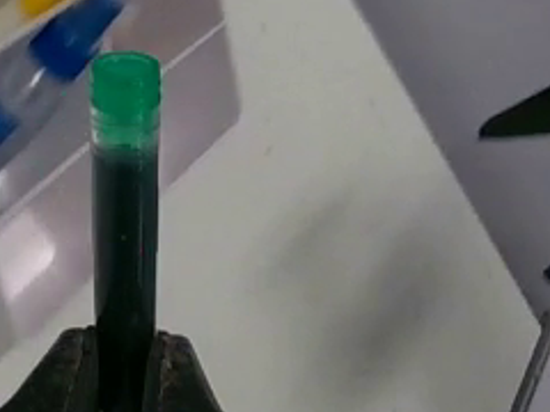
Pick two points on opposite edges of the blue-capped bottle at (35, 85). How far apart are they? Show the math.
True size: about 2.4 cm
Edge pixels: (10, 66), (58, 104)
Size in pixels = sqrt((58 - 10)^2 + (104 - 66)^2) = 61 px
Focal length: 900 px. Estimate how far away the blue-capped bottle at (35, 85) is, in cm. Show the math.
Distance from the camera = focal length * true size / size in pixels = 900 * 2.4 / 61 = 35.4 cm
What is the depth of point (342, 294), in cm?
60.4
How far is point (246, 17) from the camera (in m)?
0.61
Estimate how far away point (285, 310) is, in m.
0.56
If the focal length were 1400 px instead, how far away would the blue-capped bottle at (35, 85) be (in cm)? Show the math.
Distance from the camera = focal length * true size / size in pixels = 1400 * 2.4 / 61 = 55.1 cm
